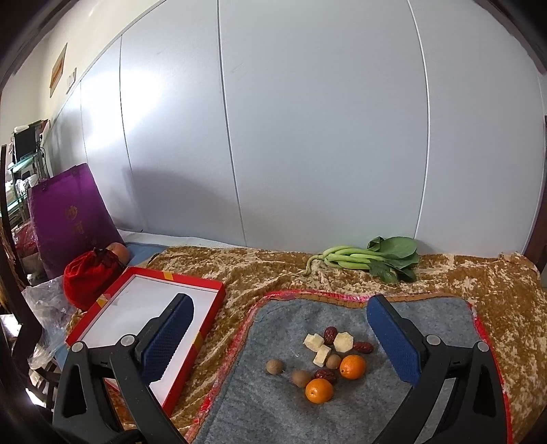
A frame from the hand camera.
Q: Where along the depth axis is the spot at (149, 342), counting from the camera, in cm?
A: Around 6.3 centimetres.
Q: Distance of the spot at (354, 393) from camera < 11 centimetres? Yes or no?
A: No
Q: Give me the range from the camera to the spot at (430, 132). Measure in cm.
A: Its depth is about 27.1 centimetres.
